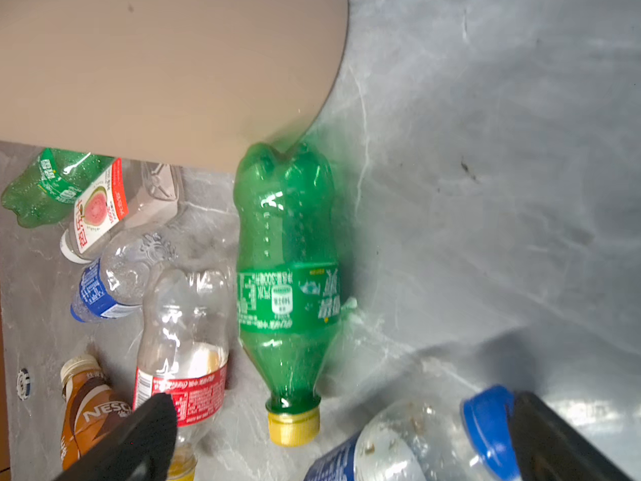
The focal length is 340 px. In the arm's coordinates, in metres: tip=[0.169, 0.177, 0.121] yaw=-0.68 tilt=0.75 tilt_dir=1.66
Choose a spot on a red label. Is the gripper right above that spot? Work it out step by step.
Red label: pixel (198, 399)
Going straight down, the gripper lands at: (448, 320)
Gap right in the picture ≈ -0.162 m
Gap up in the picture ≈ -0.063 m
Picture right, in the arm's axes = (cos(yaw), sin(yaw)) = (cos(-0.68), sin(-0.68)) = (0.778, -0.629)
Picture up, in the arm's axes = (-sin(yaw), cos(yaw)) = (0.629, 0.778)
Move = gap right × picture right + gap up × picture up = -0.162 × (0.778, -0.629) + (-0.063) × (0.629, 0.778) = (-0.166, 0.053) m
Target = tip + move = (0.169, 0.177) + (-0.166, 0.053) = (0.003, 0.230) m
Distance to move = √((-0.166)² + 0.053²) = 0.174 m
Lined up (within 0.02 m)? 0.174 ≥ 0.02, so no
